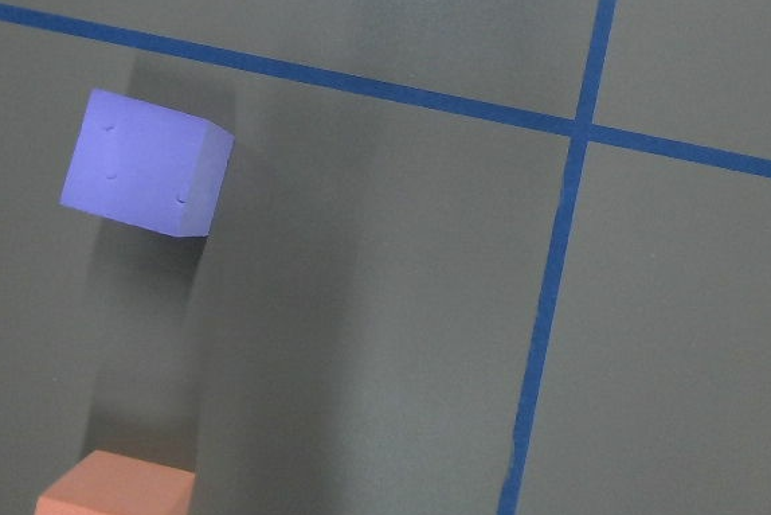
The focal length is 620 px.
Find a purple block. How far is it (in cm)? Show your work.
Pixel: (148, 164)
Endpoints: (76, 145), (220, 186)
Size in the image = √((220 - 76)² + (186 - 145)²) = 150 px
Physical size ≈ 7.9 cm
Depth = focal length × physical size / size in the image = 620 × 7.9 / 150 = 32.7 cm
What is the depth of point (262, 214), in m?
0.37
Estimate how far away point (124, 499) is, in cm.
31.4
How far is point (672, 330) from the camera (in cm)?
35.6
